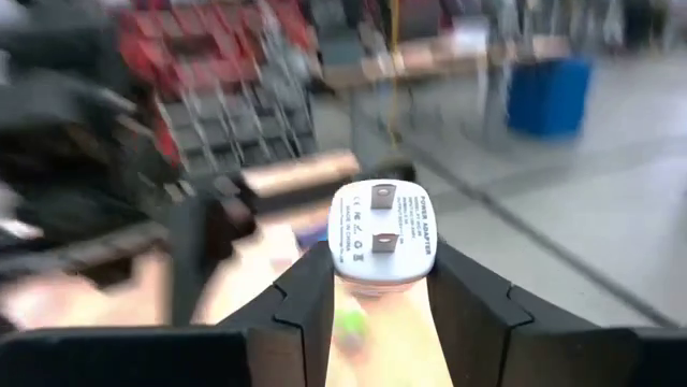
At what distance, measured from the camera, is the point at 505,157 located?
232.5 cm

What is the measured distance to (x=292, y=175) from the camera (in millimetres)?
591

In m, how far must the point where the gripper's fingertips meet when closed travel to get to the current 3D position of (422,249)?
0.018

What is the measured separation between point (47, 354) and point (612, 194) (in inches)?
94.33

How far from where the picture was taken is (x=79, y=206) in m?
0.176

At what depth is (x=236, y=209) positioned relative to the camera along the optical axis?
20.7cm

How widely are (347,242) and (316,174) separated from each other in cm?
49.7

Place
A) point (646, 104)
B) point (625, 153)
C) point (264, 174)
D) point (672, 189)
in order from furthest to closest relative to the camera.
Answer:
point (646, 104)
point (625, 153)
point (672, 189)
point (264, 174)

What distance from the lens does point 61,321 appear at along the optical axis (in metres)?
0.385

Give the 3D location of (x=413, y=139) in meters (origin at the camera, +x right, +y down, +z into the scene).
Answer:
(0.527, -0.429, 2.658)

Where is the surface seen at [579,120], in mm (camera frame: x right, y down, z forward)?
(1815, -577, 2675)

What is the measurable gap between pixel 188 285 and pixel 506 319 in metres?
0.127

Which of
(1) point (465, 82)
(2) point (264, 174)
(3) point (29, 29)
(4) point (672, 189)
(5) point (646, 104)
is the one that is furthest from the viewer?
(1) point (465, 82)

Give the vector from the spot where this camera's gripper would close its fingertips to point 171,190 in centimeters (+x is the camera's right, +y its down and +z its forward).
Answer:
(-9.6, -2.1, 6.2)

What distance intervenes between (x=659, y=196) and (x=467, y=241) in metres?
1.139

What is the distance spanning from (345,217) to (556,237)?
6.070 ft

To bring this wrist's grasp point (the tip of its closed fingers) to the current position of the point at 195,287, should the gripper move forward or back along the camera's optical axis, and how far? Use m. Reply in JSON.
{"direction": "forward", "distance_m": 0.039}

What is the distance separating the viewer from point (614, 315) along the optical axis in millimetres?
1264

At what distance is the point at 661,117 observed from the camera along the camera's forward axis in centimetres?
268.3

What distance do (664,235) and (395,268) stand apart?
6.914 ft

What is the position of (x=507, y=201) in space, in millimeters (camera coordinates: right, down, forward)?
(894, 33, 1911)

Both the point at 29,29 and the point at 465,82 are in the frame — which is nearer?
the point at 29,29

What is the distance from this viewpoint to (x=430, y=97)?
341.1cm

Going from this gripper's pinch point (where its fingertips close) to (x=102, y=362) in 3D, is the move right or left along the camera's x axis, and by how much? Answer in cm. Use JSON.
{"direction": "left", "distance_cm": 3.6}

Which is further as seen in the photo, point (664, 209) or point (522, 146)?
point (522, 146)

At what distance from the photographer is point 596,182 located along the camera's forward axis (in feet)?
6.570
